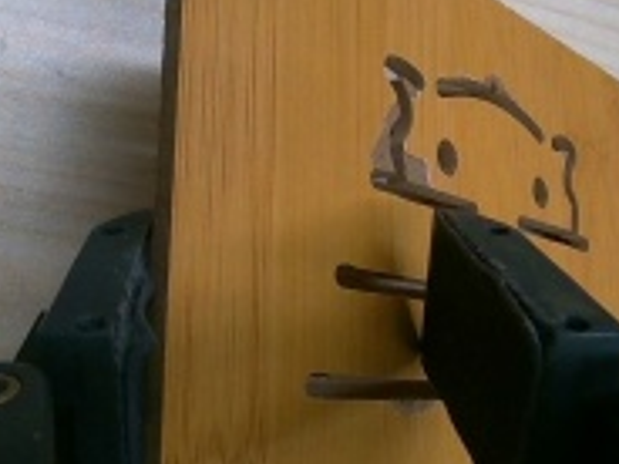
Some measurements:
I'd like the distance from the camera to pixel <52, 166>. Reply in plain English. Pixel <52, 166> sits 12.2 cm from the camera.
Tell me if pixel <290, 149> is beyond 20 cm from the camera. no
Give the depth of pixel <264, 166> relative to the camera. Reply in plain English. The distance from the camera to pixel <264, 166> is 8.8 cm.
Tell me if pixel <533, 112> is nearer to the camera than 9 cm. no
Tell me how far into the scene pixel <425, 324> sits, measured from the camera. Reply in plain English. Pixel <425, 324> is at a depth of 10.1 cm.
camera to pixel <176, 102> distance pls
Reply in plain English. Pixel <176, 102> has a depth from the camera of 8.1 cm.
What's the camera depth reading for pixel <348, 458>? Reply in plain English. From the viewpoint of this photo, pixel <348, 458> is 9.2 cm away.
